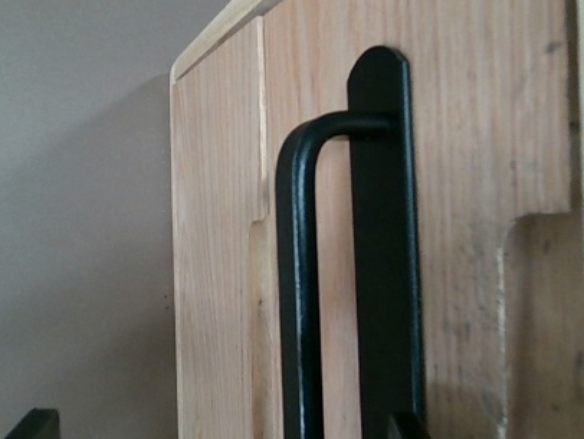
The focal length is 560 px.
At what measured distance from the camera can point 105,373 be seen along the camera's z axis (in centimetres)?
36.3

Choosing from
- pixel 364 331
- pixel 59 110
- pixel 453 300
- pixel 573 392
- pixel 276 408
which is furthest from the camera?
pixel 59 110

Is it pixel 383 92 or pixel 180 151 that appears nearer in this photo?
pixel 383 92

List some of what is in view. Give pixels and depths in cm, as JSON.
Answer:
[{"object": "top drawer", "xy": [473, 104], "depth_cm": 12.9}]

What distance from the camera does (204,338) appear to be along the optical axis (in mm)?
325

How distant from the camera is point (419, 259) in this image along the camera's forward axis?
0.481 feet

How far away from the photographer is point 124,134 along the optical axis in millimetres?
367

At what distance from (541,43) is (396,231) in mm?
58

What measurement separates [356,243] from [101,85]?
260 mm

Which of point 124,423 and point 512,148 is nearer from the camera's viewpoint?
point 512,148

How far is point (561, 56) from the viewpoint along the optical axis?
0.109 meters

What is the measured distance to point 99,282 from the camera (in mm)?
362

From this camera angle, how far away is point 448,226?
0.137 meters

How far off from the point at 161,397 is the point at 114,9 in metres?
0.264

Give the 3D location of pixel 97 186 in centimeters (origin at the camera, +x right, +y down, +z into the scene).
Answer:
(-12.9, -2.2, 36.1)

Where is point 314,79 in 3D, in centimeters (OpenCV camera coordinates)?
(0.7, -4.8, 19.2)

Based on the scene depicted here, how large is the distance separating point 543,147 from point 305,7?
111mm

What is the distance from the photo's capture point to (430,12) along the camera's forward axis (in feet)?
0.457
